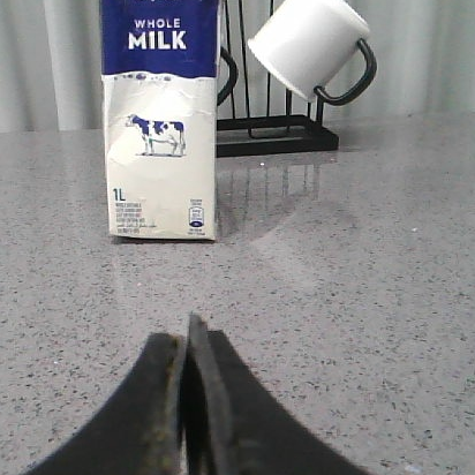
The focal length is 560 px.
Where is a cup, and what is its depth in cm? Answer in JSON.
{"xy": [315, 30], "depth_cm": 52.8}
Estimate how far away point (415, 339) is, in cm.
27.4
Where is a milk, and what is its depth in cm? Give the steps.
Position in the image: (158, 32)
Opposite edges: (104, 112), (215, 112)
Apparent span = 215 − 104 = 111 px
Actual span ≈ 7.1 cm
Depth = focal length × actual span / apparent span = 560 × 7.1 / 111 = 35.8 cm
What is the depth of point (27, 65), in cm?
74.6
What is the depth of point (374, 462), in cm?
20.3
